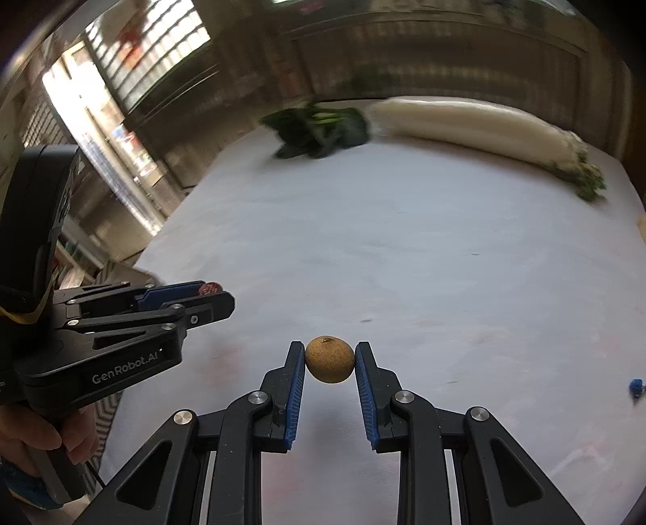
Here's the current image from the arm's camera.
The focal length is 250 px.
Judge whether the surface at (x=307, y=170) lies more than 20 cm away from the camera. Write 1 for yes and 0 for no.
1
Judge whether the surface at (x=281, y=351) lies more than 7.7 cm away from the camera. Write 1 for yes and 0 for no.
1
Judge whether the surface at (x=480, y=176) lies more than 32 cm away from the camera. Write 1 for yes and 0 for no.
0
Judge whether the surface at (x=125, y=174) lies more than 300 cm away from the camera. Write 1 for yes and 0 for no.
0
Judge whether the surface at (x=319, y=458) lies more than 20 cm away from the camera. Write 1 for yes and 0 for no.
0
